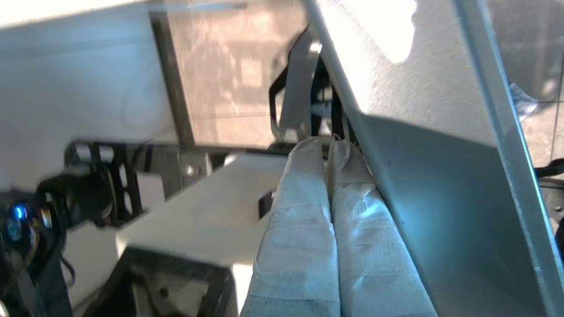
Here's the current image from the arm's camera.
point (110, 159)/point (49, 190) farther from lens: Point (110, 159).
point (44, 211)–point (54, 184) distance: 4.4 cm.
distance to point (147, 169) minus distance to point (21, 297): 11.6 cm.
